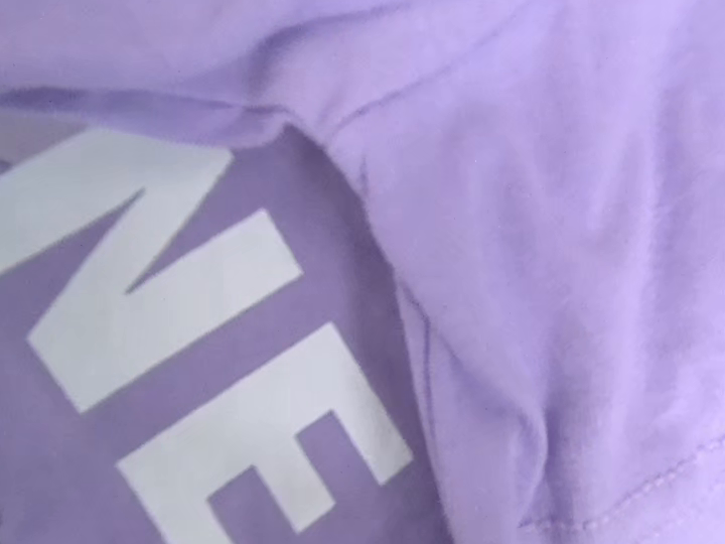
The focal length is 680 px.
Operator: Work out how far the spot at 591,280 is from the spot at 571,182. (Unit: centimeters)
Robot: 1.4 cm
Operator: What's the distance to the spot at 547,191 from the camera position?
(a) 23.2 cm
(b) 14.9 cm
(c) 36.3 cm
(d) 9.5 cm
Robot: d
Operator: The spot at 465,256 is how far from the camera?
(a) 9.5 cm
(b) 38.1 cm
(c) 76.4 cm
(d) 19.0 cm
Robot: a
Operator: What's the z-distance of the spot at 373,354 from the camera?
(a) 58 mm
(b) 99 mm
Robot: b
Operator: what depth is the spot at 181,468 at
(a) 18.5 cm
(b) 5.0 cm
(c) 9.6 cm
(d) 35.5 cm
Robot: c
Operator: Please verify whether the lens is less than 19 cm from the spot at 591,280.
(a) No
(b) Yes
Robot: b
